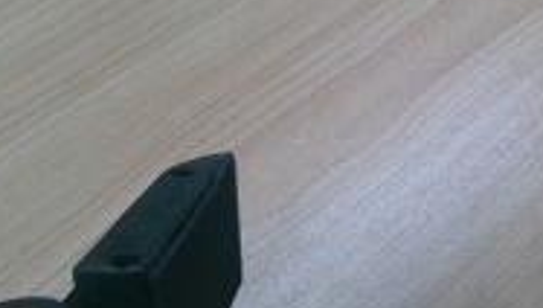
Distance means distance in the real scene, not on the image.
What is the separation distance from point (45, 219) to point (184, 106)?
43 millimetres

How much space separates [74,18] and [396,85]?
0.099m

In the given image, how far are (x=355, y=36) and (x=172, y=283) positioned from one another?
0.389ft

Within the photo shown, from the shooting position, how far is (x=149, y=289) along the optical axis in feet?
0.226

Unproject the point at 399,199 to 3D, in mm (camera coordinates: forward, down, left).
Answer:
(142, 10, -30)

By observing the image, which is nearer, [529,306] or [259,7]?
[529,306]

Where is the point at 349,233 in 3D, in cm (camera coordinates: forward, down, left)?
(13.9, 1.8, -1.8)

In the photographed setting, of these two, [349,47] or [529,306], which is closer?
[529,306]

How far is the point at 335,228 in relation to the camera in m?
0.140

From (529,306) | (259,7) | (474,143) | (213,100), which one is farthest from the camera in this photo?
(259,7)

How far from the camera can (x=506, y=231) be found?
0.132 metres

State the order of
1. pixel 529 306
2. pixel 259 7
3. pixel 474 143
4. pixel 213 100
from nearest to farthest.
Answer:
pixel 529 306 < pixel 474 143 < pixel 213 100 < pixel 259 7

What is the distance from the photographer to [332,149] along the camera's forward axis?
15.4cm

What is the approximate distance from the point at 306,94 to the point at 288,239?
4.3 cm

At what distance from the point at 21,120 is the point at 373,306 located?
0.105m

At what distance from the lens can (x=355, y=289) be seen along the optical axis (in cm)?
13.1

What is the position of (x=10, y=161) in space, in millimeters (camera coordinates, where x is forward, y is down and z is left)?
(167, 2, 63)

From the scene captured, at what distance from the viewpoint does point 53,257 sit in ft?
0.485

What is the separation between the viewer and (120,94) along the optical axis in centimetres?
17.6

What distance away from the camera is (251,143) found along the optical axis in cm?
15.9

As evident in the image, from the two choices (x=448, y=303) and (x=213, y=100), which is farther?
(x=213, y=100)

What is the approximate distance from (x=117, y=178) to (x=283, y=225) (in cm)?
4.3

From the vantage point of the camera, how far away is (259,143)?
15.8cm
